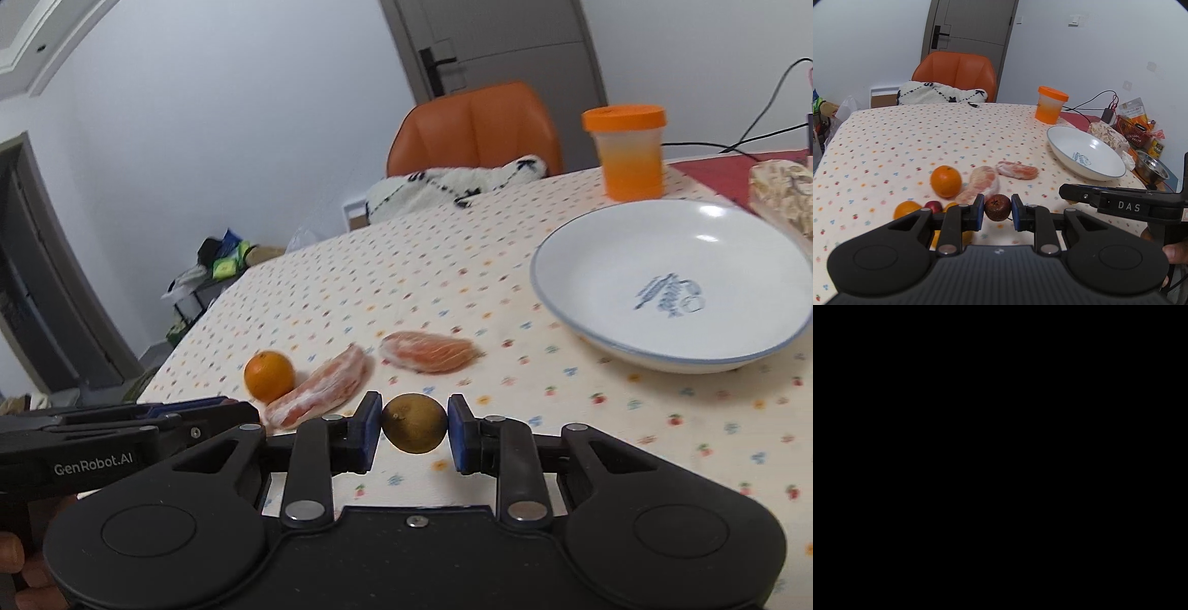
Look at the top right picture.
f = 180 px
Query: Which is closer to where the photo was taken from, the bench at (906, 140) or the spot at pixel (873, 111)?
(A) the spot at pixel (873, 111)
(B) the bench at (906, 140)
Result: (B) the bench at (906, 140)
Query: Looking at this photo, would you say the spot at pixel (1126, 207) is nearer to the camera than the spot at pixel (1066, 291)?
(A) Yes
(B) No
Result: (B) No
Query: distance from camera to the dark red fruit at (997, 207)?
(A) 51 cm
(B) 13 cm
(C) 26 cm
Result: (B) 13 cm
